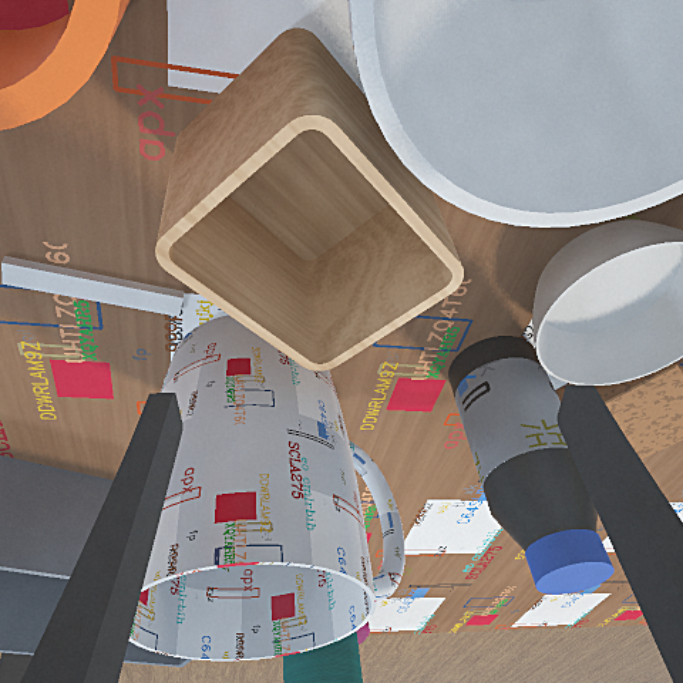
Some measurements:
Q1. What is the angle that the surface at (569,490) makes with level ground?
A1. around 65°

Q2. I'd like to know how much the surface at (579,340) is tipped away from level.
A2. around 65°

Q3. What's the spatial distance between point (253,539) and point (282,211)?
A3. around 0.12m

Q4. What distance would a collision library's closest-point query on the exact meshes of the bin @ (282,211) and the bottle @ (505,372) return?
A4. around 0.09m

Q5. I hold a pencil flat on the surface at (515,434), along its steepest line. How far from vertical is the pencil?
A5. around 0°

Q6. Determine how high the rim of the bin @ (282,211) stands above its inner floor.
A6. around 0.06m

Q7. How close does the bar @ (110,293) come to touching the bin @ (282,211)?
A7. around 0.05m

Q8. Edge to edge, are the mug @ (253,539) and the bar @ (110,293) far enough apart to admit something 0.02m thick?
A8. no

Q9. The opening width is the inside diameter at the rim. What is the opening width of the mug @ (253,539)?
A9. around 0.09m

